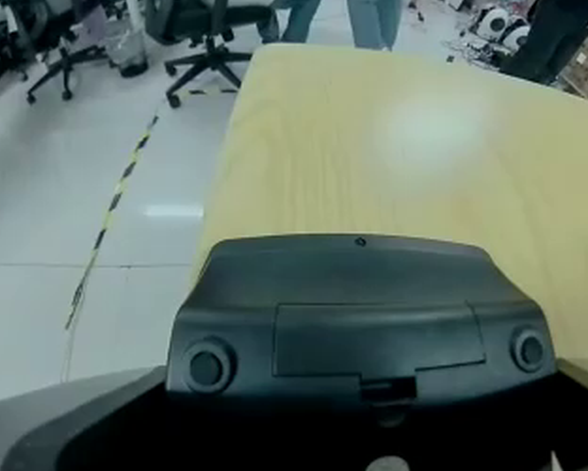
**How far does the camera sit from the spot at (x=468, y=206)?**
0.158 m

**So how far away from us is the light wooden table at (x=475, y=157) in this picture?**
0.180 m

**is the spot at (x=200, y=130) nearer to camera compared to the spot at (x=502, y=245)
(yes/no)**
no

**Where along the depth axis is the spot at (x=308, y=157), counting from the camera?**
0.184 m

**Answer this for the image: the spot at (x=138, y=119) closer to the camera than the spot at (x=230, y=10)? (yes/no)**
no

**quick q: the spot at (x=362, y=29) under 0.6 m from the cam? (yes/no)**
no

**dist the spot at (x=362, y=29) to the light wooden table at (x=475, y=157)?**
1.727 m

